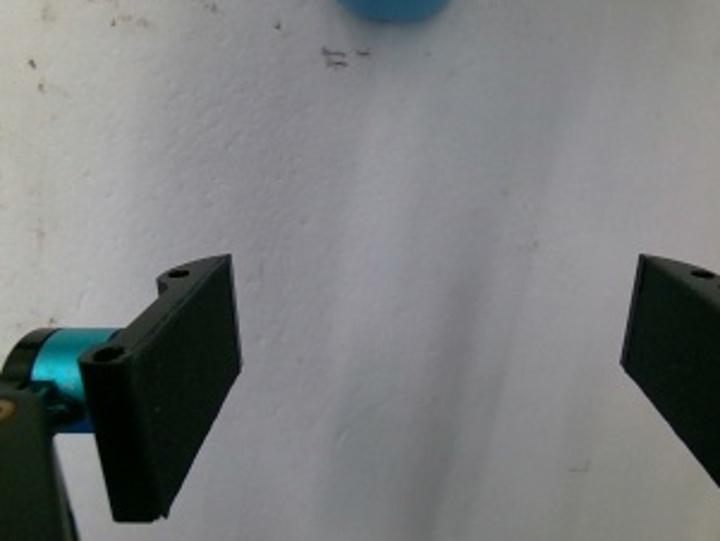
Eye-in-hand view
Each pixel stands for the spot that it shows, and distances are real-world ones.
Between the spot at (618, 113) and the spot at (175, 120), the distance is 5.8 in.
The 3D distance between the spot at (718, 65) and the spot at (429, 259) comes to 4.4 in.
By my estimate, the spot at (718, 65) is 6.2 in from the camera.
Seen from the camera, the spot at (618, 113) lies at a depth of 6.4 in.
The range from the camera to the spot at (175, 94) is 7.0 in.
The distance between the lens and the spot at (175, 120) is 7.0 in.
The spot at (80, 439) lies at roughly 7.7 in from the camera.
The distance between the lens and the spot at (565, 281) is 6.7 in.
